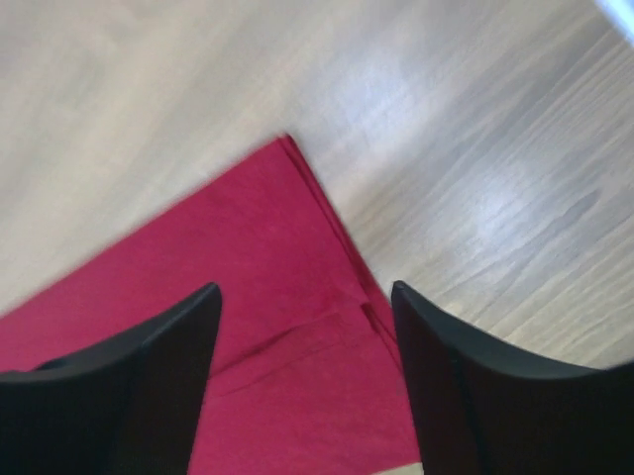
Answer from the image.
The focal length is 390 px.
In this photo, of point (x=252, y=368) and point (x=323, y=56), the more distant one is point (x=252, y=368).
Point (x=376, y=332) lies at roughly 27cm from the camera.
The real-world distance between point (x=252, y=368) and point (x=501, y=167) is approximately 22cm.
The camera's distance to point (x=501, y=167) comes out to 24cm.
In this image, the depth of point (x=304, y=64) is roughly 24cm.
